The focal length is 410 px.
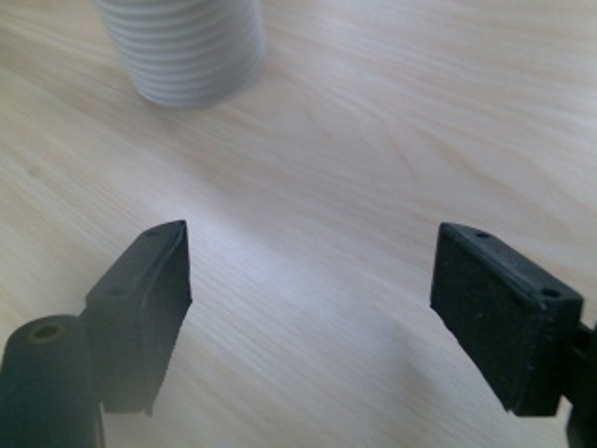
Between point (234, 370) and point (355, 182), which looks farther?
point (355, 182)

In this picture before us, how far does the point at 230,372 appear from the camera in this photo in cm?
13.0

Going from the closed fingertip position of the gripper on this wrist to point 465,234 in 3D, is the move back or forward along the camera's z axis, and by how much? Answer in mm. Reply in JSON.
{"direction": "back", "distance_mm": 23}

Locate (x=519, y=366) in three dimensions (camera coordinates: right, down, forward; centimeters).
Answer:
(3.8, 2.5, 7.2)

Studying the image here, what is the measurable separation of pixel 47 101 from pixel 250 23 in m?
0.117

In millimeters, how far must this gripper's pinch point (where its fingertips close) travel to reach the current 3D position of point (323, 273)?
35

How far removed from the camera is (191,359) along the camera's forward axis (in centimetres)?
13.4

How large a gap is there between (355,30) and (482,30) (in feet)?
0.205

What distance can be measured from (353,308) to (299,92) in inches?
4.27

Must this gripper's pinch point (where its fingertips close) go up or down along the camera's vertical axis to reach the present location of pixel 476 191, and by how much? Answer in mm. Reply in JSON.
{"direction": "up", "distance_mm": 19}

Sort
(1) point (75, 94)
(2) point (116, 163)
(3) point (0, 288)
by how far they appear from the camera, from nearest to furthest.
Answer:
(3) point (0, 288) < (2) point (116, 163) < (1) point (75, 94)

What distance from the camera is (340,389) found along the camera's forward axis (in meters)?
0.126

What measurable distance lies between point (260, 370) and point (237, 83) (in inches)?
5.15

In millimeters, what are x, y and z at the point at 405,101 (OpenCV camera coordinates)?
(48, -55, 185)

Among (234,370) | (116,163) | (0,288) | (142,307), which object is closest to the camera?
(142,307)

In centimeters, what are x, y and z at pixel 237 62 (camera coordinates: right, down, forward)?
(-2.8, -7.4, 18.4)

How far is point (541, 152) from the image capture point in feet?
0.544

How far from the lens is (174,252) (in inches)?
3.28

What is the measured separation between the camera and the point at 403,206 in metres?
0.158

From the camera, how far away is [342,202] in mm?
160

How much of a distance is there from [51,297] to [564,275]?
0.183 meters

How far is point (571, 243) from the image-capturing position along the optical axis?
0.476ft

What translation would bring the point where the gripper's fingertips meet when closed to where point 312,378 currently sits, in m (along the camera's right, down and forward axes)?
(0.002, 0.042, 0.016)

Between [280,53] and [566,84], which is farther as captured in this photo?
[280,53]

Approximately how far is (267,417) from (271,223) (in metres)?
0.069

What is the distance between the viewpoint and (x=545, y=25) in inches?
8.08

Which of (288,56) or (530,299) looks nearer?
(530,299)
